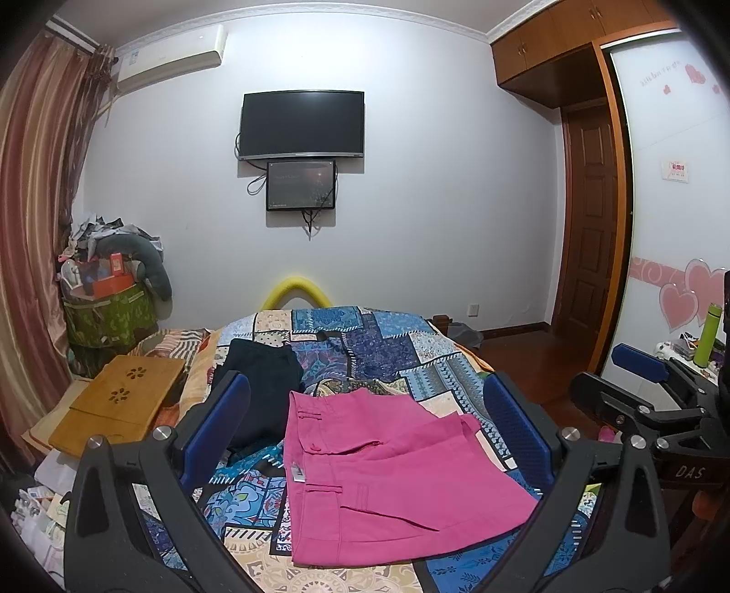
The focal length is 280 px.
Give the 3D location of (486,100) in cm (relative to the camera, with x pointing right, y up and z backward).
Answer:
(87.5, 141.8, -155.6)

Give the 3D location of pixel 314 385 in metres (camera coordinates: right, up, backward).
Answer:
(-0.122, -0.214, -0.626)

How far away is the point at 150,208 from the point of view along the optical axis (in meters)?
1.336

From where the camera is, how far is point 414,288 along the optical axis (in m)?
1.849

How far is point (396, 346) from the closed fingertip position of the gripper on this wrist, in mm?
729

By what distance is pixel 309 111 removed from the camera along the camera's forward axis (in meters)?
1.337

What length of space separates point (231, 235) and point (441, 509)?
1663mm

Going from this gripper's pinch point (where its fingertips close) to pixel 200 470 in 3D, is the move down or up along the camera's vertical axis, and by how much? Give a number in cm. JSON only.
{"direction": "down", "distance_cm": 2.2}

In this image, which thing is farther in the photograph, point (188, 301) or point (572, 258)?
point (572, 258)

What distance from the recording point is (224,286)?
1585 mm

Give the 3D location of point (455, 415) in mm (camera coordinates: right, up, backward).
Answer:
(158, -216, -447)

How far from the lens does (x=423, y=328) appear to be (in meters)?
0.934

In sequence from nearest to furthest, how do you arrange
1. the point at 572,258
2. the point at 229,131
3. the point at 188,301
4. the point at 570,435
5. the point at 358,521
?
the point at 570,435 < the point at 358,521 < the point at 229,131 < the point at 188,301 < the point at 572,258

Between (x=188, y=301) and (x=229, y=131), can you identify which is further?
(x=188, y=301)

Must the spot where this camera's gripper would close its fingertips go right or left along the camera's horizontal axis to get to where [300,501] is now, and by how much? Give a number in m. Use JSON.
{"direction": "left", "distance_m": 0.077}

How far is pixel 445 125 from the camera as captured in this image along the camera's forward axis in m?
1.572

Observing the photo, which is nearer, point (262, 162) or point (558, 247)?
point (262, 162)

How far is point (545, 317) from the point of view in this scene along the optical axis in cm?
220.5

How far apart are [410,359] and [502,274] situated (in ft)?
5.055

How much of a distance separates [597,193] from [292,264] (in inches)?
89.94

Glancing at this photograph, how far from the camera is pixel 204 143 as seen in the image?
1.317 meters

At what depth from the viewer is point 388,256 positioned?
1.749 meters

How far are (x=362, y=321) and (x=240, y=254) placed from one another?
1005 millimetres

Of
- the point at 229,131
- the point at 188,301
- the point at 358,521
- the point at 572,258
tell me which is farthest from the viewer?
the point at 572,258

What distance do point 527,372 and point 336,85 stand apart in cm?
222.6

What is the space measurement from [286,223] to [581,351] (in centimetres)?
240.6

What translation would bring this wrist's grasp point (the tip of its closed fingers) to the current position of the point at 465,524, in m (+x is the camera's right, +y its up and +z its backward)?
(0.111, -0.225, -0.089)
